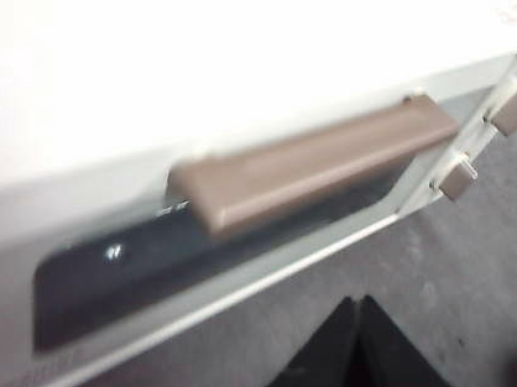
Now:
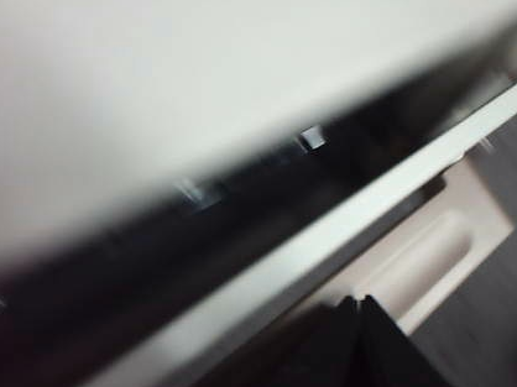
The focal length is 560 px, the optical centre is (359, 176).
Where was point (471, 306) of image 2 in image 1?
[460, 319]
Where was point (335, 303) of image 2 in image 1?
on the gripper
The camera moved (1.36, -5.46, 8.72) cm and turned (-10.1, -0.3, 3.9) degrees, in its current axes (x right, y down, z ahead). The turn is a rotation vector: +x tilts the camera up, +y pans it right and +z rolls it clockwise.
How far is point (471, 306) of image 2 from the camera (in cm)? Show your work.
Same point in image 1: (460, 319)
Lens distortion: small
With the camera's turn undone = (460, 319) rotated by (10.1, 0.3, -3.9) degrees = (466, 211)
Shift in y = 211 - 306 = -95 px
Pixels from centre = 211 - 176 = 35 px
Depth = (focal length * move down - pixels from centre * move ahead) / shift = (560 * (-5.46) - 35 * 8.72) / (-95) = (-3057.6 - 305.2) / (-95) = -3362.8 / (-95) = 35.4 cm
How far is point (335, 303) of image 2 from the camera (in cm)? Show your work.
Same point in image 1: it moves with the camera, so can't triangulate
Depth by eye ≈ 15.6 cm
